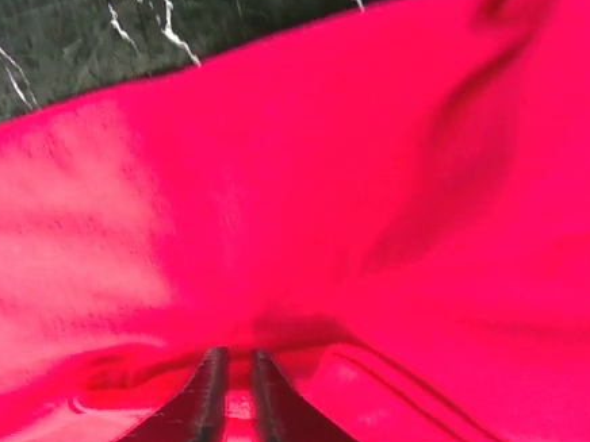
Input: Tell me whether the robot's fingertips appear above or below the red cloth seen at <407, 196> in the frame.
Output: below
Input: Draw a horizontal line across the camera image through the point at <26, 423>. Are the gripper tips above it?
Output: yes
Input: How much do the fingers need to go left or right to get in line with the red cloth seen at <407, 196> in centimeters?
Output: 4.2 centimetres to the right
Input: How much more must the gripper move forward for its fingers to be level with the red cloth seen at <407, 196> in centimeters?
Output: ~2.0 centimetres
